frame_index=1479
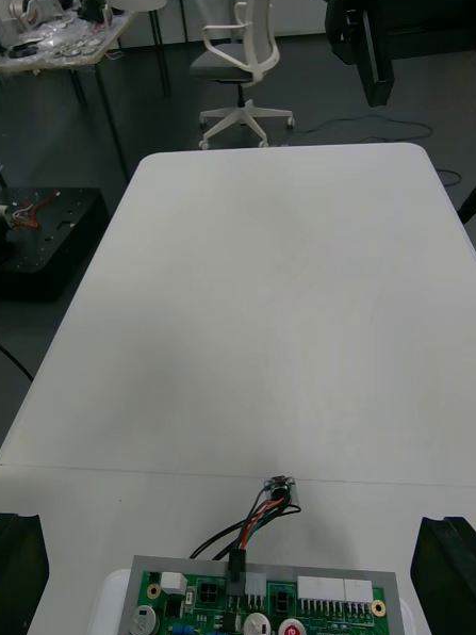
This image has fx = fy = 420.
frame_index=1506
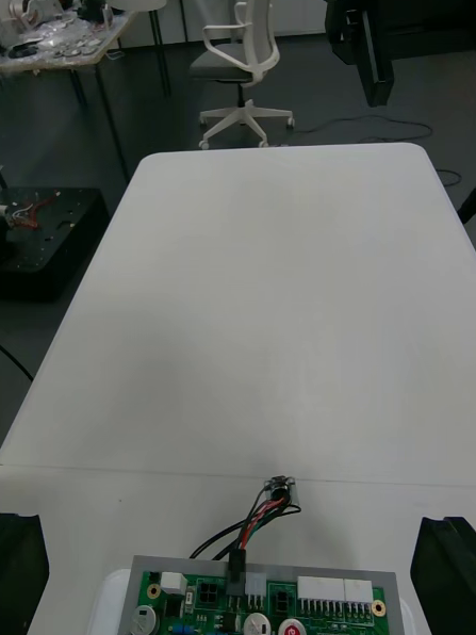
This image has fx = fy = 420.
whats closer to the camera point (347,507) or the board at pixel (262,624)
the board at pixel (262,624)

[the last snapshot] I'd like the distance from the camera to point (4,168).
2.777m

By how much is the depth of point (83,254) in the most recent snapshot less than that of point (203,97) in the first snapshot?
1.372m

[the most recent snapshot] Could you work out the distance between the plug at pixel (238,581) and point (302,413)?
0.285m

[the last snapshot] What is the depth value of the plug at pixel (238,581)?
0.286m

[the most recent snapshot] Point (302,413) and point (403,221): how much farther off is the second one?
0.273m

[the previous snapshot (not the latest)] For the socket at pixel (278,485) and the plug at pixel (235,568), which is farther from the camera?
the socket

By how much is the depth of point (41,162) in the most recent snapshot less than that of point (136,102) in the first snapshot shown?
0.649m

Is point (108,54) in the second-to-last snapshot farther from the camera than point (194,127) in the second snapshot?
yes

